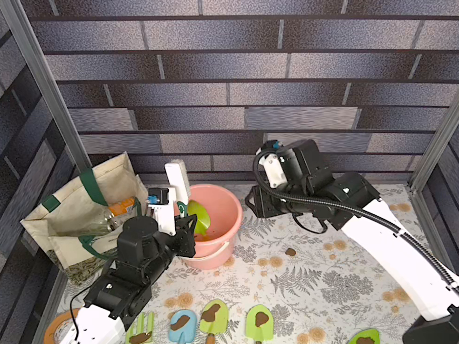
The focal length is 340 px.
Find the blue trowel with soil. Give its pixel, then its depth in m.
(182, 325), 0.894 m
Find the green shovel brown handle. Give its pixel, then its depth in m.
(259, 320), 0.909 m
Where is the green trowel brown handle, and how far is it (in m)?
(214, 318), 0.911 m
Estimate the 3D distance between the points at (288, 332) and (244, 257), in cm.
26.0
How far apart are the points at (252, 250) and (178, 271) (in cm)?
23.7
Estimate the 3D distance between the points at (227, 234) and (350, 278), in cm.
40.2
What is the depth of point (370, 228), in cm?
48.5
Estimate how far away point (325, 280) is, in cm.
98.9
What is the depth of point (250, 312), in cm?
92.2
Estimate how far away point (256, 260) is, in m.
1.034
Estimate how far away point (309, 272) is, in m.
1.006
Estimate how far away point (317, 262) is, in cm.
102.7
